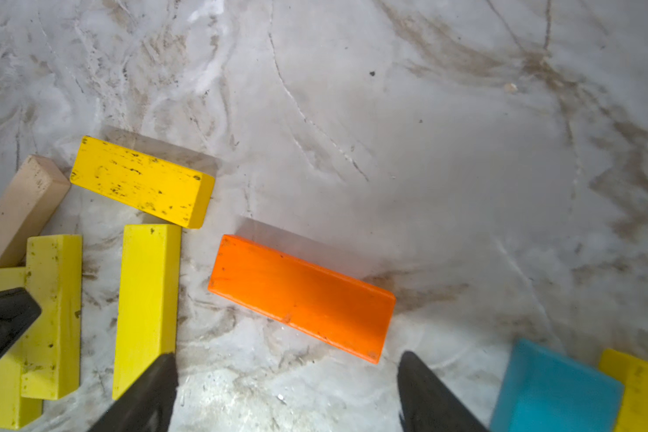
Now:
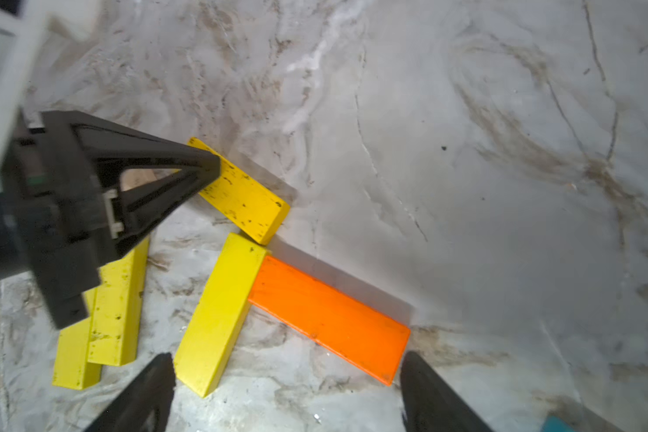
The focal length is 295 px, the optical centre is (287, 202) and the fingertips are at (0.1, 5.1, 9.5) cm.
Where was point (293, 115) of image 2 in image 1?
[204, 72]
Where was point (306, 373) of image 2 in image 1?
[262, 354]
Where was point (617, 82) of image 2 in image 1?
out of view
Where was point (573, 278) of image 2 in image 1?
[524, 187]
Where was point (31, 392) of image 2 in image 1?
out of view
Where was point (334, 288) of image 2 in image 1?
[283, 254]
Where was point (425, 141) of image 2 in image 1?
[351, 70]
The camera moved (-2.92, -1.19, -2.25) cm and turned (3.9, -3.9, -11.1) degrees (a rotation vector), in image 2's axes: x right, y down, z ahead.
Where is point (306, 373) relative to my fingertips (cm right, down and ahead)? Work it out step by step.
In image 1: (262, 354)
Lens distortion: small
Corrected for the turn = (262, 354) rotated by (-3.9, 3.9, 11.1) degrees = (250, 373)
Parallax in x = 250 - 306 = -56 px
Pixels from centre = 250 - 287 = -37 px
Depth = (focal length * move right - pixels from centre * move ahead) / parallax = (295 * (-2.92) - (-37) * (-2.25)) / (-56) = (-861.4 - 83.25) / (-56) = -944.65 / (-56) = 16.9 cm
Right of the camera ~ 1.1 cm
Down from the camera ~ 9.2 cm
From the fingertips = (right, down, depth) - fingertips = (1.1, 9.2, 16.9) - (0.1, 5.1, 9.5) = (1.0, 4.1, 7.4) cm
Between the fingers? no
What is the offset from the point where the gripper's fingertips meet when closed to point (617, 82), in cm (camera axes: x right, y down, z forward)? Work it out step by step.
In image 1: out of view, so can't triangulate
Estimated depth ~ 16.1 cm
Right of the camera ~ 18.1 cm
Down from the camera ~ -6.1 cm
From the fingertips = (right, down, depth) - fingertips = (18.1, -6.1, 16.1) - (0.1, 5.1, 9.5) = (18.0, -11.2, 6.6) cm
Between the fingers? no
